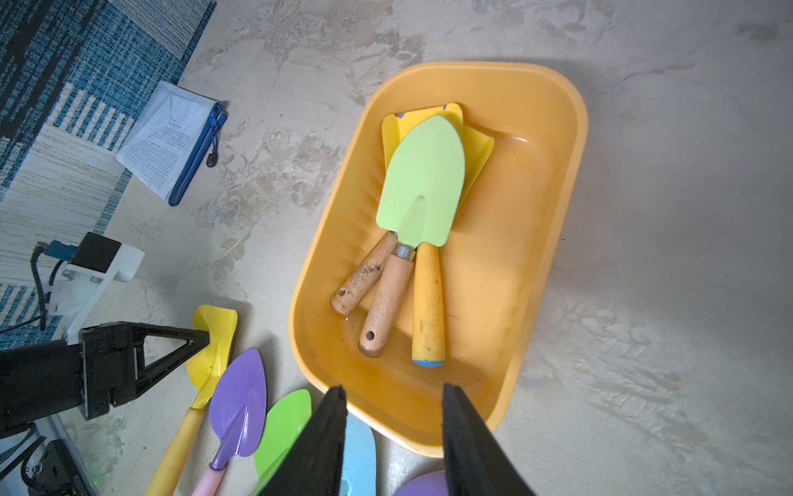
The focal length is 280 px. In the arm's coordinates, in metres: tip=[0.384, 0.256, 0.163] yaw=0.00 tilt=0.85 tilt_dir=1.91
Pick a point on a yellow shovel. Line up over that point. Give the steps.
Yellow shovel: at (213, 319)
Where the gripper would land: (456, 372)
Error right in the image ≈ -0.275 m
Error up in the image ≈ 0.044 m
Image right, in the arm's axes = (cos(yaw), sin(yaw)) = (cos(0.00), sin(0.00)) = (1.000, 0.000)
Image up, in the arm's axes = (-sin(yaw), cos(yaw)) = (0.000, 1.000)
Move = error right × image right + error up × image up = -0.275 × (1.000, 0.000) + 0.044 × (0.000, 1.000) = (-0.275, 0.044) m
Goal = tip + move = (0.384, 0.256) + (-0.275, 0.044) = (0.109, 0.300) m
Distance to move = √((-0.275)² + 0.044²) = 0.278 m
Lined up already (within 0.02 m)? 0.278 ≥ 0.02, so no
